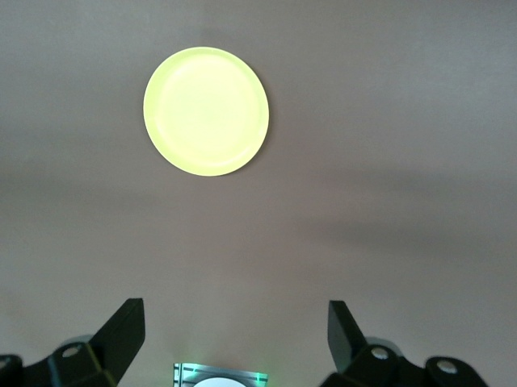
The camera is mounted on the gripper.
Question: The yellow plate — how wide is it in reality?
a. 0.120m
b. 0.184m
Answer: b

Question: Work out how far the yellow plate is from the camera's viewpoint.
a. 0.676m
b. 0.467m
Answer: b

